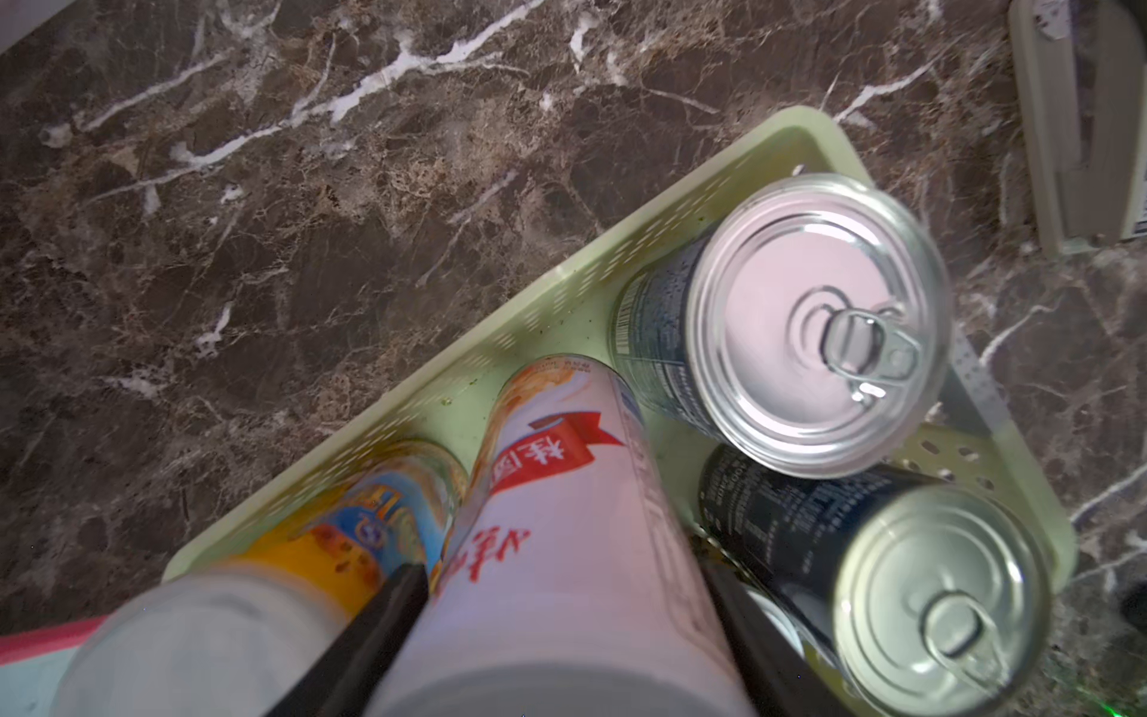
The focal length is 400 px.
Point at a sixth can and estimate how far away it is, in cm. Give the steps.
Pixel: (905, 569)
Endpoints: (805, 627), (954, 486)
Span in pixels = √((954 − 805)² + (627 − 486)²) = 205 px
Physical span ≈ 6.5 cm
Depth = focal length × physical span / span in pixels = 400 × 6.5 / 205 = 12.7 cm
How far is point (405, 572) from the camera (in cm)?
8.7
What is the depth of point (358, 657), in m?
0.065
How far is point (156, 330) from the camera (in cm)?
21.6
